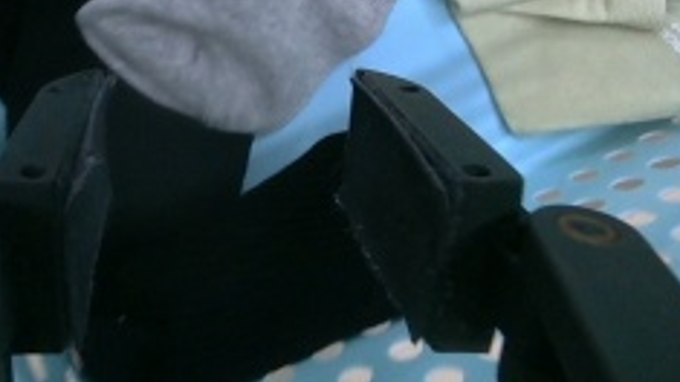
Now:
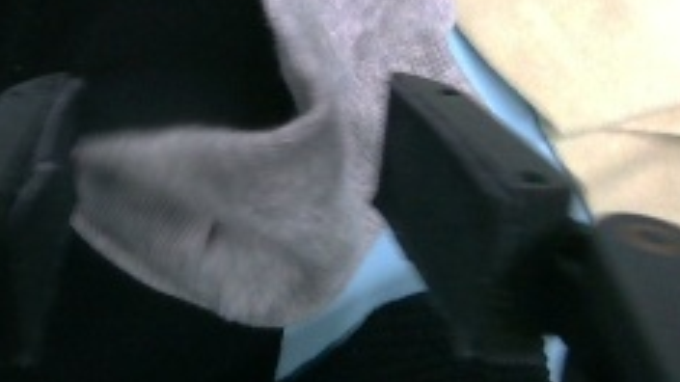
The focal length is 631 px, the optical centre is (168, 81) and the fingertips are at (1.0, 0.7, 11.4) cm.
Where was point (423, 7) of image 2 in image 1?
out of view
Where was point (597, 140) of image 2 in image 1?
[492, 19]
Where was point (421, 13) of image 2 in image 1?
out of view
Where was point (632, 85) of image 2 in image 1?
out of view
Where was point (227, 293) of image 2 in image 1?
[208, 102]
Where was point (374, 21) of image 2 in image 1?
out of view
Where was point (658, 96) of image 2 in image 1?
out of view
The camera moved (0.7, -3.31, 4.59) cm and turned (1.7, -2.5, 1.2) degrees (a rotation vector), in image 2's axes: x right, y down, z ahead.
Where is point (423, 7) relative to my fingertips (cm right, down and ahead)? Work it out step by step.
Same point in image 1: out of view, so can't triangulate
Depth by eye ≈ 13.3 cm
Right of the camera = (x − centre x) × depth ÷ focal length = (423 − 168) × 13.3 ÷ 631 = 5.4 cm
Down from the camera = (y − centre y) × depth ÷ focal length = (7 − 81) × 13.3 ÷ 631 = -1.6 cm
From the fingertips = (right, down, depth) − fingertips = (5.4, -1.6, 13.3) − (1.0, 0.7, 11.4) = (4.4, -2.3, 1.9) cm
Between the fingers? no
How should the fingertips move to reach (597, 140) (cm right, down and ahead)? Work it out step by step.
Same point in image 1: (492, 19)
Lens distortion: small
Without the rotation = (492, 19) rotated by (-1.7, 2.5, -1.2) degrees = (525, 29)
Disparity in y = 29 − 140 = -111 px
Pixels from centre = 29 − 81 = -52 px
Depth = (focal length × move down − pixels from centre × move ahead) ÷ disparity = (631 × (-3.31) − (-52) × 4.59) ÷ (-111) = (-2088.61 − (-238.68)) ÷ (-111) = -1849.93 ÷ (-111) = 16.7 cm
Right of the camera ≈ 11.5 cm
Down from the camera ≈ 1.6 cm
From the fingertips = (right, down, depth) − fingertips = (11.5, 1.6, 16.7) − (1.0, 0.7, 11.4) = (10.5, 0.9, 5.3) cm
Between the fingers? no
